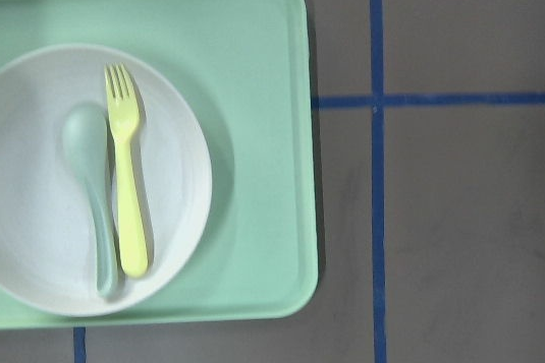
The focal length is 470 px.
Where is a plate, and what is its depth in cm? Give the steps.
Position in the image: (23, 215)
Opposite edges: (84, 45), (84, 315)
Span in the image = 315 − 45 = 270 px
Actual span ≈ 20.4 cm
Distance = focal length × actual span ÷ span in the image = 470 × 20.4 ÷ 270 = 35.5 cm
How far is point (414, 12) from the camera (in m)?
0.38
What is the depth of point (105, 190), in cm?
36.7
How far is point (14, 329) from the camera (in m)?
0.38
